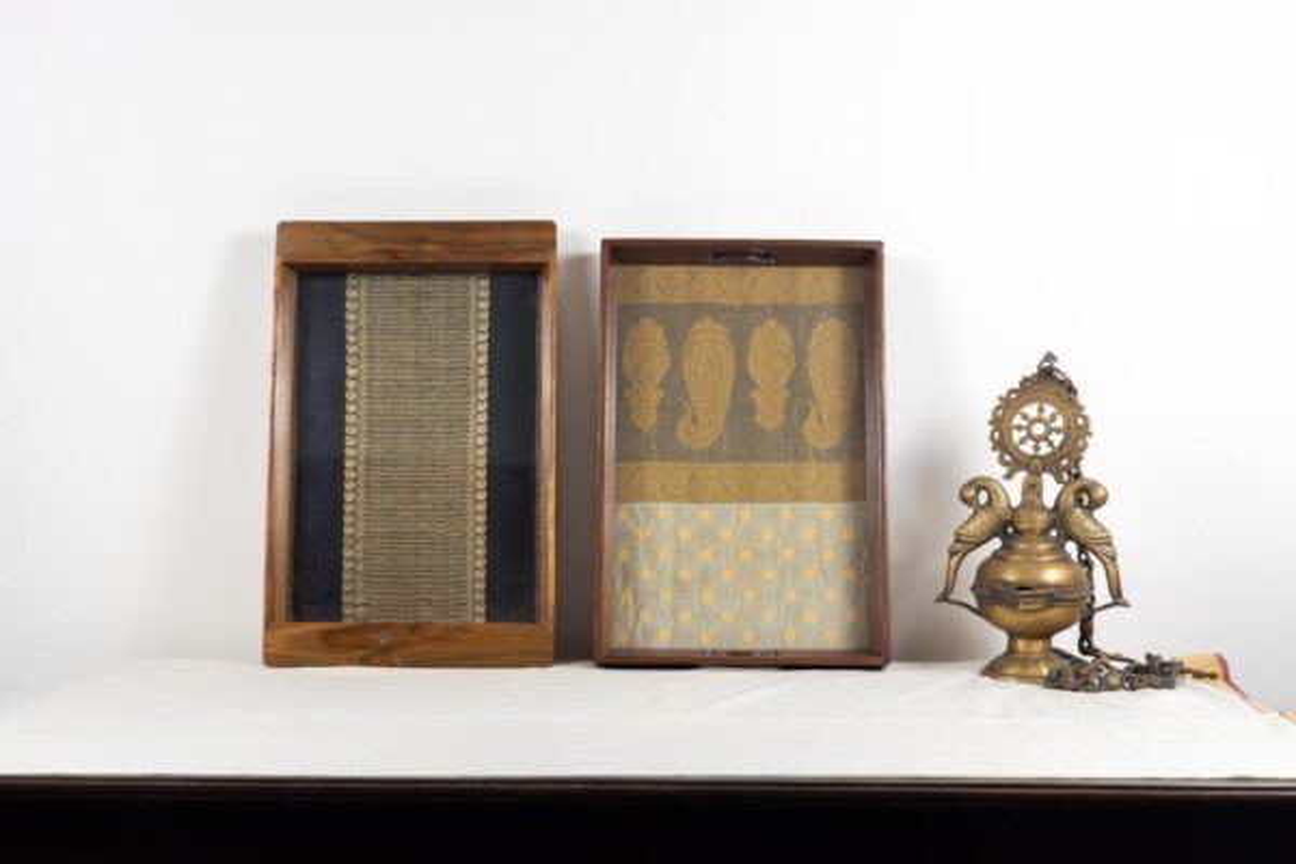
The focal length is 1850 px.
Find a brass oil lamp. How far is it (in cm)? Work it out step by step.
Pixel: (1042, 541)
Endpoints: (1046, 355), (1050, 683)
Apparent span = √((1050 - 1046)² + (683 - 355)²) = 328 px
Real span ≈ 30.0 cm
Depth = focal length · real span / apparent span = 1850 · 30.0 / 328 = 169.2 cm
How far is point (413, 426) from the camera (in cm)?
176.8
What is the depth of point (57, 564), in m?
1.832
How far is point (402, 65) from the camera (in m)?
1.833
